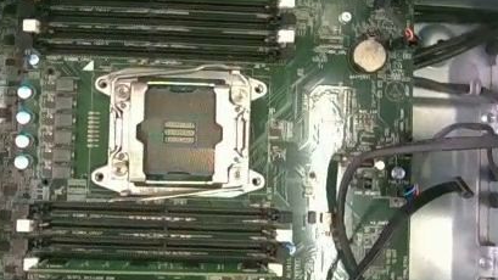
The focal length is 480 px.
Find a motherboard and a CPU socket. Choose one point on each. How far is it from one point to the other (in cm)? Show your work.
Motherboard: pixel (135, 139), depth ≈ 28.7 cm
CPU socket: pixel (179, 138), depth ≈ 29.3 cm
Gap in the image plane ≈ 2.6 cm
Depth gap = 29.3 − 28.7 = 0.6 cm
Straight-line distance = √(gap in the image plane² + depth gap²) = √(2.6² + 0.6²) = 2.7 cm
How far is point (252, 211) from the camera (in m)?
0.291
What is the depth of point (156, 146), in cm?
29.2
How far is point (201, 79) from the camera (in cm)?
29.5
